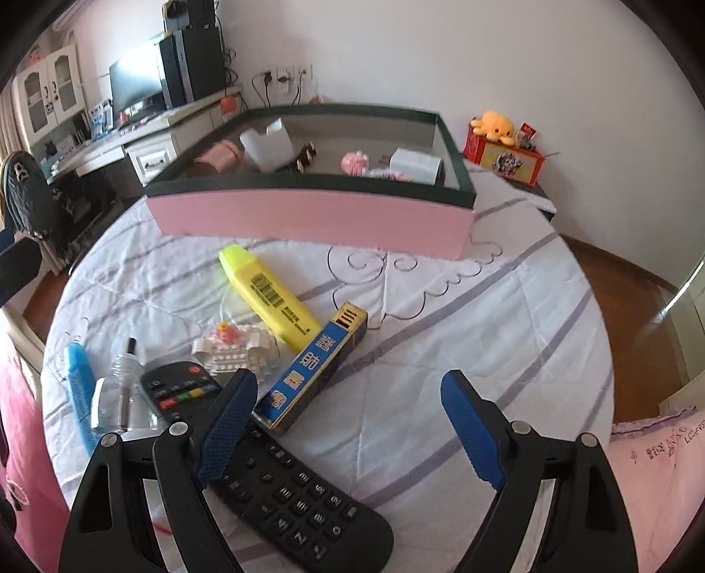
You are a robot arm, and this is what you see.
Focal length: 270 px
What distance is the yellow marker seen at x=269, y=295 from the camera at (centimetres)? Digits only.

16.1

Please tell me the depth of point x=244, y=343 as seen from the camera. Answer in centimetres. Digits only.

12.6

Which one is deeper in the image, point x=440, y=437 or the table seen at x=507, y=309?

table seen at x=507, y=309

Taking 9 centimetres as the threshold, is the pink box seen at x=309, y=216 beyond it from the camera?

yes

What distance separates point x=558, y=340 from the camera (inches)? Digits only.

5.8

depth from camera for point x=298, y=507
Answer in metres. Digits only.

0.089

